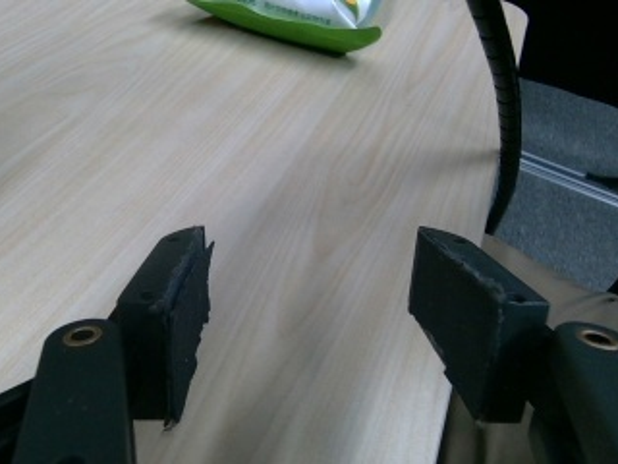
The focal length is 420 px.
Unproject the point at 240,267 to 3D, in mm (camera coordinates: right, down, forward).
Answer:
(-31, 16, 185)

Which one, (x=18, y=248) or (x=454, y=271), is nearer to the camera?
(x=454, y=271)

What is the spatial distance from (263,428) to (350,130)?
173 millimetres

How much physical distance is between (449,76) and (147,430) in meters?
0.29

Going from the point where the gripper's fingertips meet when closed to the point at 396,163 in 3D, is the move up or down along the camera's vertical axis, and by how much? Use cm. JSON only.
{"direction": "up", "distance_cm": 4.6}

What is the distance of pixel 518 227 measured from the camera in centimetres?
110.5

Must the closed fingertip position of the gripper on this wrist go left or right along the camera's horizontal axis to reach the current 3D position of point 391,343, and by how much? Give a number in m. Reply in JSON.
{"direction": "right", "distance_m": 0.033}

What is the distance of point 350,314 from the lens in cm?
18.0

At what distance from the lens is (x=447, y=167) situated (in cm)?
24.7

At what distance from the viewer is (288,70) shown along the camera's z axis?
282 millimetres

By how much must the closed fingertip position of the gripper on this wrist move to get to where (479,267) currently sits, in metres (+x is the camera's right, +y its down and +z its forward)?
(0.033, -0.001, -0.030)

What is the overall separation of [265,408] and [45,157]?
16.5cm

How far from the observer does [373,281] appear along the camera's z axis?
0.19m

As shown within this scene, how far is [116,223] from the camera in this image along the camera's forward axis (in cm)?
18.7

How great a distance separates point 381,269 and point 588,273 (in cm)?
106.3

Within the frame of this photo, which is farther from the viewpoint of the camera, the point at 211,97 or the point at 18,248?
the point at 211,97

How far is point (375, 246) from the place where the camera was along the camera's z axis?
0.669 feet

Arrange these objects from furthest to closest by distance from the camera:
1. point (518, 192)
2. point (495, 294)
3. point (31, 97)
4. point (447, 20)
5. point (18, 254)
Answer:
point (518, 192) > point (447, 20) > point (31, 97) > point (18, 254) > point (495, 294)

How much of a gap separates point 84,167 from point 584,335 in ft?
0.70

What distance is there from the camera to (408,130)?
262 mm

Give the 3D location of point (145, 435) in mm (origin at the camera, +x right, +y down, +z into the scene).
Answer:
(-56, 70, 138)

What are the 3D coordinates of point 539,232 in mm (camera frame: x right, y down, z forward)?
(579, 3, 1104)

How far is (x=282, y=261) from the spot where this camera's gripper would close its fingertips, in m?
0.08

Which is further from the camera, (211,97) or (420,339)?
(211,97)

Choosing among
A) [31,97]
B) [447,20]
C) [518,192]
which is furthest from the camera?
[518,192]

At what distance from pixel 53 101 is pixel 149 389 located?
221mm

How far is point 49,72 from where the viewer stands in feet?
0.80
